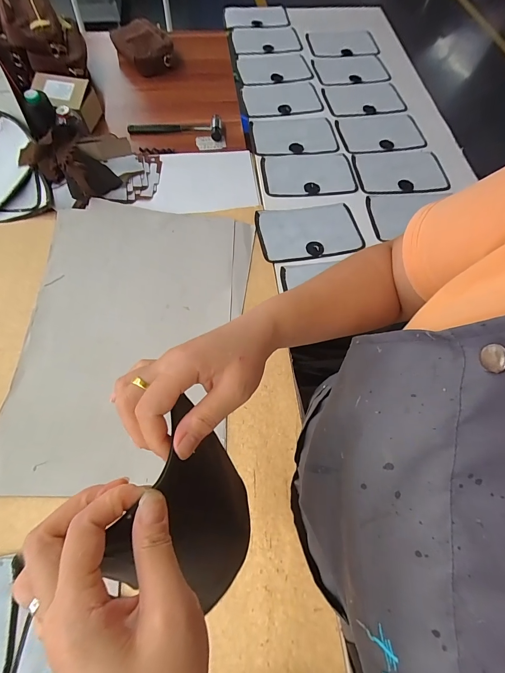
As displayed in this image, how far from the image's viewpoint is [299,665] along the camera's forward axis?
1.281ft

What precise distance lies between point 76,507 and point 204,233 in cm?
58.8

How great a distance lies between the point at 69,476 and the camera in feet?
1.545

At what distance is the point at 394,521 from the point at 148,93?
3.742 ft

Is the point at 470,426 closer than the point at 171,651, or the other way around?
the point at 171,651

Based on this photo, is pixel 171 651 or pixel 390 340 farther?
pixel 390 340

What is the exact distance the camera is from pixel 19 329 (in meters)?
0.560

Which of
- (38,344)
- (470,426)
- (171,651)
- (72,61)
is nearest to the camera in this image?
(171,651)

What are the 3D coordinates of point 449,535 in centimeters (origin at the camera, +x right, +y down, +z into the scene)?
(9.4, 9.5, 14.9)

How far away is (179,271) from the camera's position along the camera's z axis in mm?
626

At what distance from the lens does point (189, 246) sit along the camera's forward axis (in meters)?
0.650

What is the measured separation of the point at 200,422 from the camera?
19.7cm

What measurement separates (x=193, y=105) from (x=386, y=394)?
103.2 centimetres

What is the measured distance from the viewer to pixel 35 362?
1.780 feet

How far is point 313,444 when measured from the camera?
286 millimetres

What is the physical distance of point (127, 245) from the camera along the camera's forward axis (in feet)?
2.104

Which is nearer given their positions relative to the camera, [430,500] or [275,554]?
[430,500]

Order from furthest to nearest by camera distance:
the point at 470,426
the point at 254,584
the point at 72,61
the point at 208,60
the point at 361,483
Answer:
the point at 208,60 → the point at 72,61 → the point at 254,584 → the point at 361,483 → the point at 470,426

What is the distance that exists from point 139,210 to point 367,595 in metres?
0.723

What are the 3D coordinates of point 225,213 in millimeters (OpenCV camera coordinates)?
(-60, -276, 698)

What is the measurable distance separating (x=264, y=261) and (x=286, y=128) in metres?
0.418

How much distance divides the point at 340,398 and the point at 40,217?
0.730 m

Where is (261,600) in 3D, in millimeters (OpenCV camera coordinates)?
(13, 356, 420)
